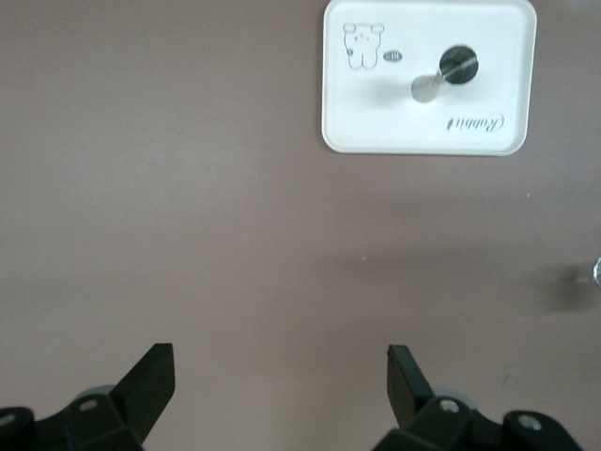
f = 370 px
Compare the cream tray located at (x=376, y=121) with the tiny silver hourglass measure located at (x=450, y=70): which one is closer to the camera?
tiny silver hourglass measure
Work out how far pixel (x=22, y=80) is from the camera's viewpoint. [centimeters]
53.0
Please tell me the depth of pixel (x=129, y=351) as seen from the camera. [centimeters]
59.0
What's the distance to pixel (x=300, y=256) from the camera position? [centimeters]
57.3
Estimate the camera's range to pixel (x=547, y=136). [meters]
0.552
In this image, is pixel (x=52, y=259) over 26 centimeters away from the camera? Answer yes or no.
Yes.
